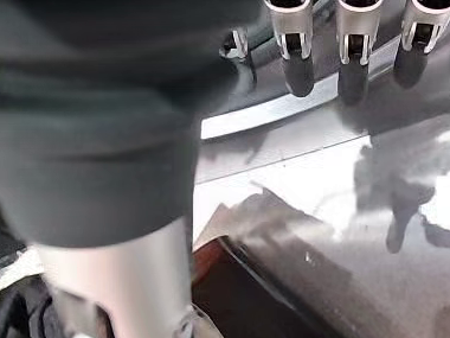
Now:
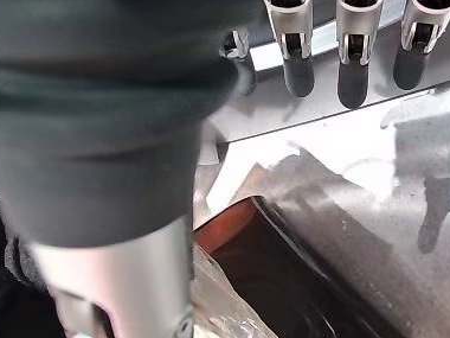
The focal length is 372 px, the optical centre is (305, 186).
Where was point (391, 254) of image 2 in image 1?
[351, 281]
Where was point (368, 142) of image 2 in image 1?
[326, 180]
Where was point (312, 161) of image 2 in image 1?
[274, 199]
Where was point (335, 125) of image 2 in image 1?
[294, 166]
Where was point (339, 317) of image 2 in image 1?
out of view
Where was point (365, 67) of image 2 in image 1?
on the gripper
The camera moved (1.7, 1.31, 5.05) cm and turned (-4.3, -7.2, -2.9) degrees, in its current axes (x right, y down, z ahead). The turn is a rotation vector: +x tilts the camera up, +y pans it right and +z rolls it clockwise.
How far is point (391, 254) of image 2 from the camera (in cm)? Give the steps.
Match in image 1: (351, 281)
Lens distortion: small
With the camera's turn undone = (351, 281) rotated by (4.3, 7.2, 2.9) degrees = (394, 257)
Parallax in x = 394 − 391 = 3 px, too small to triangulate
Estimated depth ≈ 52.7 cm
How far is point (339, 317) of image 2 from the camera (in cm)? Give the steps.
Match in image 1: out of view, so can't triangulate
Estimated depth ≈ 50.5 cm
